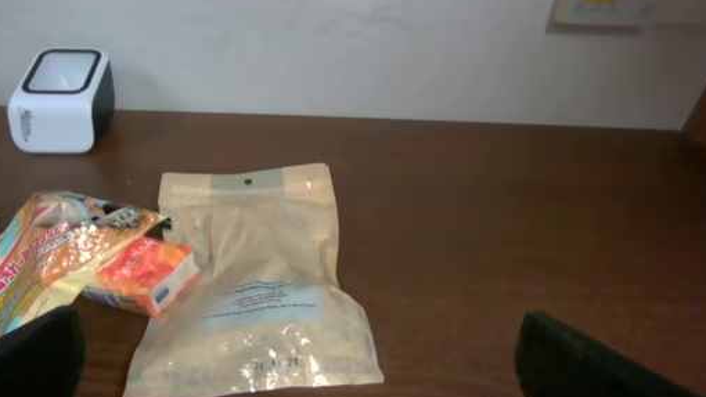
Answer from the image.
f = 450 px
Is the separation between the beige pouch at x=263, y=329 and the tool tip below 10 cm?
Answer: no
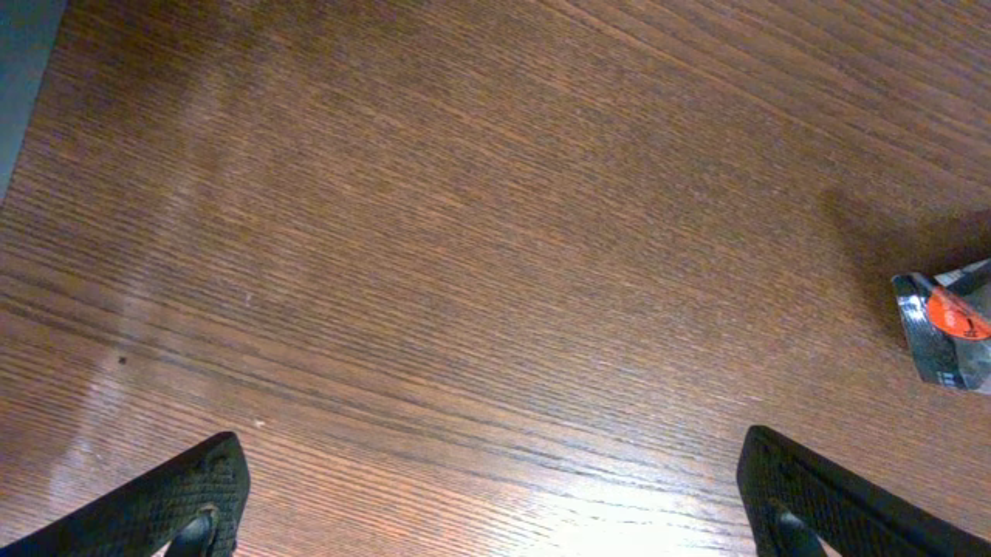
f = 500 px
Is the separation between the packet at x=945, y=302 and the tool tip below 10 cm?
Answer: no
